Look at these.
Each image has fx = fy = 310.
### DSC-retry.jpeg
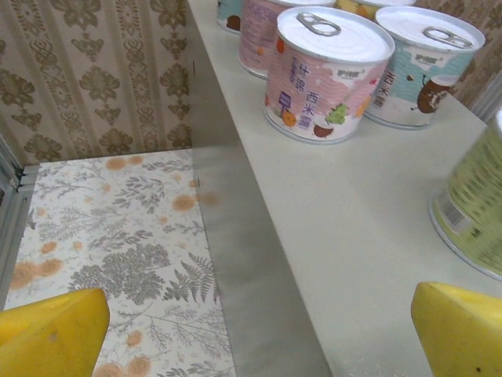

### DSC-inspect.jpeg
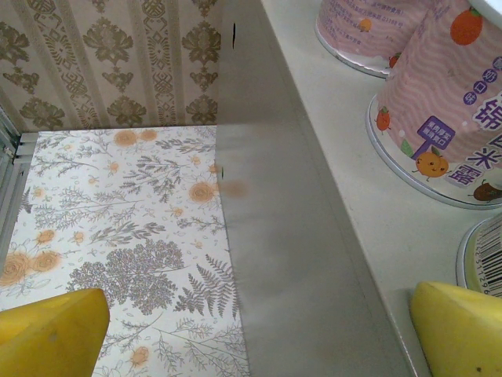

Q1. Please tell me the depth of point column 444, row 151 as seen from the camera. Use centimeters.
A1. 10.7 cm

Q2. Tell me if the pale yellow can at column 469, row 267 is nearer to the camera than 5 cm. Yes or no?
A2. no

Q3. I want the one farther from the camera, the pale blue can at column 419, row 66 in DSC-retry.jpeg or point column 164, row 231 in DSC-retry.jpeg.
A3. point column 164, row 231 in DSC-retry.jpeg

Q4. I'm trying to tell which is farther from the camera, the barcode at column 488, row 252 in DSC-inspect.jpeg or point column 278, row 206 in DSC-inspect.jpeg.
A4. point column 278, row 206 in DSC-inspect.jpeg

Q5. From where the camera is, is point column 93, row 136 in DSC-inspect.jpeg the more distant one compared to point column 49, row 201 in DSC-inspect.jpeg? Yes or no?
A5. yes

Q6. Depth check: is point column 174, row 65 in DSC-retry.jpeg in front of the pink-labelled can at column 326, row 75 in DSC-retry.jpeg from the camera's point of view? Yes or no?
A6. no

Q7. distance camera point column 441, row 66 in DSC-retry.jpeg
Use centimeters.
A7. 19.9 cm

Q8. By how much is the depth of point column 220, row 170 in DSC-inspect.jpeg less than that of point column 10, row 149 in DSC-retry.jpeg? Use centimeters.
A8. 12.9 cm

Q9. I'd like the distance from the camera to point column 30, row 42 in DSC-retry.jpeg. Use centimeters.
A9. 48.0 cm

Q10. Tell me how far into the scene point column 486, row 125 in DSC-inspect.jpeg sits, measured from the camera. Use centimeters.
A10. 9.2 cm

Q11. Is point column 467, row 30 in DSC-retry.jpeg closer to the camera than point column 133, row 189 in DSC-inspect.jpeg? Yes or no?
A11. yes

